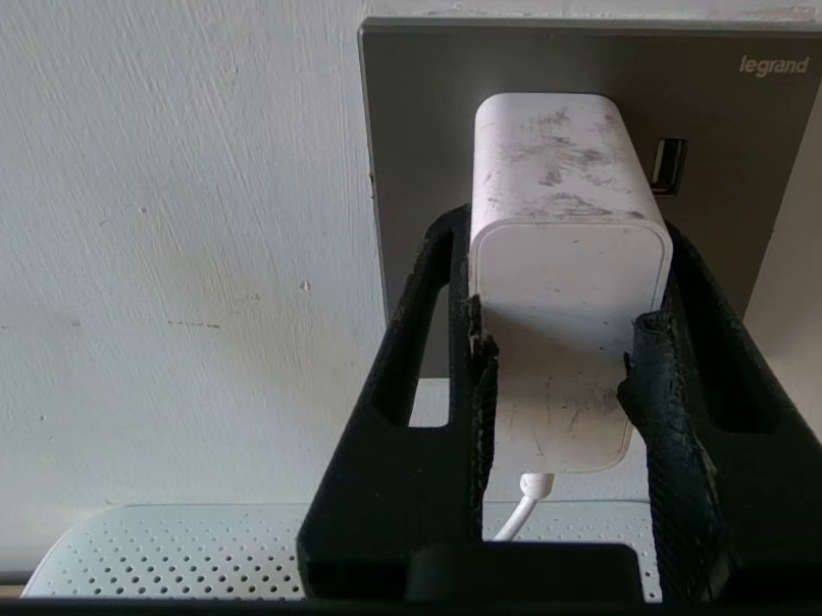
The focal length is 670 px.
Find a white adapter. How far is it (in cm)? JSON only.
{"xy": [569, 189], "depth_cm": 10.2}
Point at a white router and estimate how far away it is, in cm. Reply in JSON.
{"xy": [168, 545], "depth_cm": 20.2}
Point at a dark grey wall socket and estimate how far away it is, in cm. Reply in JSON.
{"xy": [739, 138], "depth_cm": 13.7}
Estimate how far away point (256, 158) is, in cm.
14.2
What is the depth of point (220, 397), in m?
0.183
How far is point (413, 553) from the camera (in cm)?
6.8
